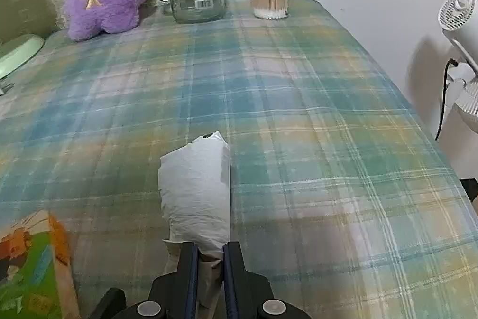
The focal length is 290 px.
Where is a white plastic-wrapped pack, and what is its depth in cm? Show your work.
Position in the image: (193, 175)
Endpoints: (169, 234), (229, 233)
Apparent size = sqrt((229 - 169)**2 + (234 - 233)**2) = 60 px
True size ~ 2.7 cm
Distance from the camera = focal length * true size / apparent size = 290 * 2.7 / 60 = 13.1 cm
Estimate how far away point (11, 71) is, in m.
0.38
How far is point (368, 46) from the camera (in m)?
0.50
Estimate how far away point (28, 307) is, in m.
0.11
